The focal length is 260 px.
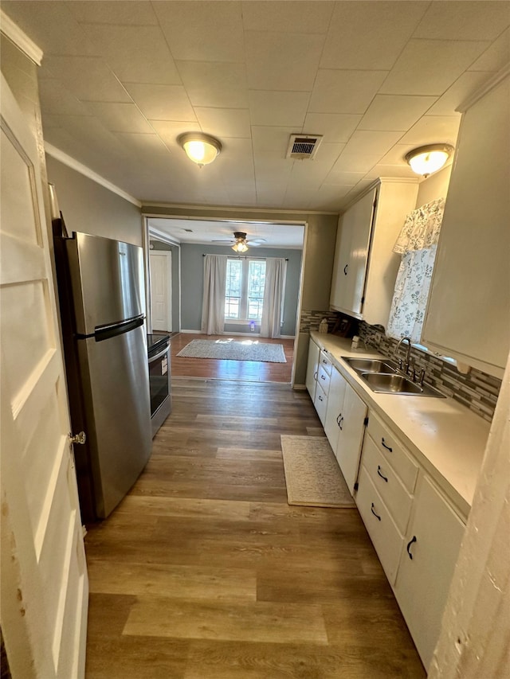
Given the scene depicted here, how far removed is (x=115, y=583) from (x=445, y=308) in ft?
7.09

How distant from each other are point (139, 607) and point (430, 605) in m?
1.26

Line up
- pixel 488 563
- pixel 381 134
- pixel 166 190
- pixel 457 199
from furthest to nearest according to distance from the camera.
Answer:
pixel 166 190 → pixel 381 134 → pixel 457 199 → pixel 488 563

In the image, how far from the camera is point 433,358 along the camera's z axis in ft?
6.15

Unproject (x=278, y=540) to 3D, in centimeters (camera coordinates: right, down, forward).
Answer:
(14, 122, 160)

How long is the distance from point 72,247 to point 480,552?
1.76 meters

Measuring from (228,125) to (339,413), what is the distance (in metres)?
2.13

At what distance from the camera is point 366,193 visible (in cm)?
246

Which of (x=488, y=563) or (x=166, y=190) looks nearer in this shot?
(x=488, y=563)

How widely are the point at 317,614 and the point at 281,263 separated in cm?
625

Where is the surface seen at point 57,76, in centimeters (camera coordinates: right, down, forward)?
(-89, -119, 119)

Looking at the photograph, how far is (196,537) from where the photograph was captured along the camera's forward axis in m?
1.59

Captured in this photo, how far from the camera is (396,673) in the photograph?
1068 millimetres

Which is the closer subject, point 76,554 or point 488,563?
point 488,563

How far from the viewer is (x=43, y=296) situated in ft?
2.91

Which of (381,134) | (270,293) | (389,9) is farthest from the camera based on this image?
(270,293)

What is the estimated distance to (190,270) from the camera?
6.78 m

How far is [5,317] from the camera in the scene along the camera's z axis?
586mm

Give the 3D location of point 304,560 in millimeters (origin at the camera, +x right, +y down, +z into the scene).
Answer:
(277, 1251, 1490)

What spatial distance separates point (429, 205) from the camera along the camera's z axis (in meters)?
1.86

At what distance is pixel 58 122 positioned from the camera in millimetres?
1562

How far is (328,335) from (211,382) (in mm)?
1818

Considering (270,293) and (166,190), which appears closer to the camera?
(166,190)
